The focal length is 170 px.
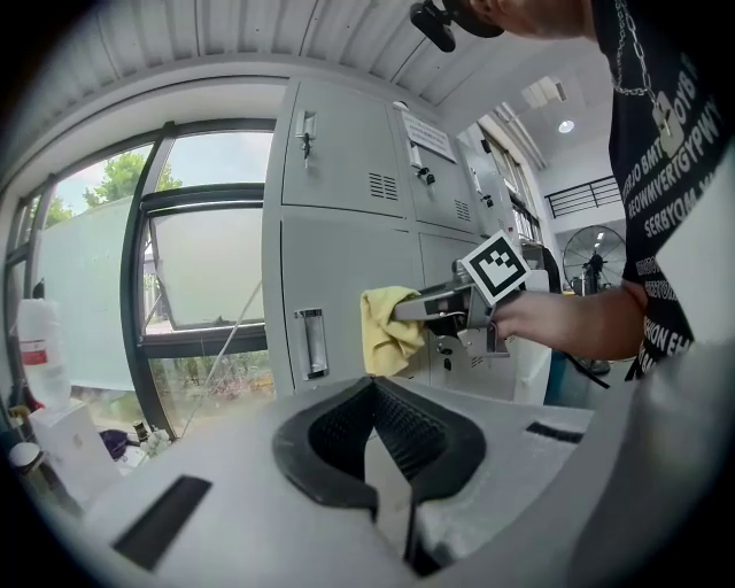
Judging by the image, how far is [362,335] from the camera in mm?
293

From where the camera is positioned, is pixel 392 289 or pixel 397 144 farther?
pixel 397 144

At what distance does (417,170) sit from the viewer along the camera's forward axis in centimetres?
40.6

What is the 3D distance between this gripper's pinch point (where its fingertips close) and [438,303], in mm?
140

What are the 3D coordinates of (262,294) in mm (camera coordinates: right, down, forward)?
(-164, 4, 244)

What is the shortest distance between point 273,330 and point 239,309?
0.90m

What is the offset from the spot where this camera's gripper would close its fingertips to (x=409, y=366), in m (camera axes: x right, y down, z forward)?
(0.080, 0.107, 0.240)

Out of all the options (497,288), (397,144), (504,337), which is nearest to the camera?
(497,288)

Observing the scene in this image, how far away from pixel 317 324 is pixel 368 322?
0.08 meters

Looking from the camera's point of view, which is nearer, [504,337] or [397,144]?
[504,337]

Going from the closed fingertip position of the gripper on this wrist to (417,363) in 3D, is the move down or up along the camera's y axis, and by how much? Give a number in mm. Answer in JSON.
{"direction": "down", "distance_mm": 105}

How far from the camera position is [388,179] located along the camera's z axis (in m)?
0.36

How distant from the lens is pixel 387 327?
0.26 meters

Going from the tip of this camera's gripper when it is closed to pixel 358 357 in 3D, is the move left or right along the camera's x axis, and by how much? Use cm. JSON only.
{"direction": "left", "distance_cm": 2.5}

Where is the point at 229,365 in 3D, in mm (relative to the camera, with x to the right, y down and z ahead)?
(-1205, 640, 1198)

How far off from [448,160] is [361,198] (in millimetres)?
419

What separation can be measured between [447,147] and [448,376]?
75.2 cm

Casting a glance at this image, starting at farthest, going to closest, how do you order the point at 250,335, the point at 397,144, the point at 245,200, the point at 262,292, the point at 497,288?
the point at 245,200 > the point at 250,335 > the point at 397,144 > the point at 262,292 > the point at 497,288

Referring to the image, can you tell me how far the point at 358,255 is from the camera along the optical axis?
1.014 ft

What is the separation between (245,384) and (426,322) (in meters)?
1.74

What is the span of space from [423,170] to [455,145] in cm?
35.5

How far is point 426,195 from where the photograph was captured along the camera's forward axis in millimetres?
411

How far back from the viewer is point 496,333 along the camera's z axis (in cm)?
20.5

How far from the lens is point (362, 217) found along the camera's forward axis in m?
0.33

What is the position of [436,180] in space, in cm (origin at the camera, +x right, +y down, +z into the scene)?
(20.0, -32.6, 43.8)

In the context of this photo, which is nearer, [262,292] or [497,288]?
[497,288]

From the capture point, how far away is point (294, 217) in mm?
271
